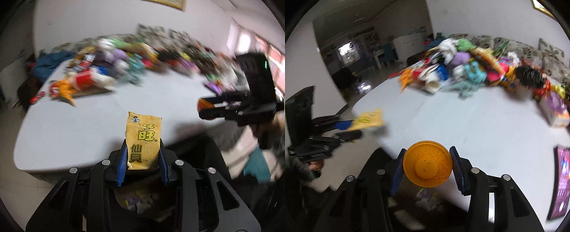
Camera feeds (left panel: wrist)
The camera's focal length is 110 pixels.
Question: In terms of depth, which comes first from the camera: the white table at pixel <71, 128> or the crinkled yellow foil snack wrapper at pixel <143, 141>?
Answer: The crinkled yellow foil snack wrapper

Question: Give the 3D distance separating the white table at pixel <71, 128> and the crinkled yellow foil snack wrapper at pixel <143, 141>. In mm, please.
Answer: About 182 millimetres

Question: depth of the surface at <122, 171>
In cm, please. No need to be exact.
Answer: About 8 centimetres

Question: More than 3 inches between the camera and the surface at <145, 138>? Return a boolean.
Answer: True

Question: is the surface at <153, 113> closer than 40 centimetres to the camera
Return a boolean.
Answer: True

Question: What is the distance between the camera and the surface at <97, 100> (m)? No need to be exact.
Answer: About 0.27 metres

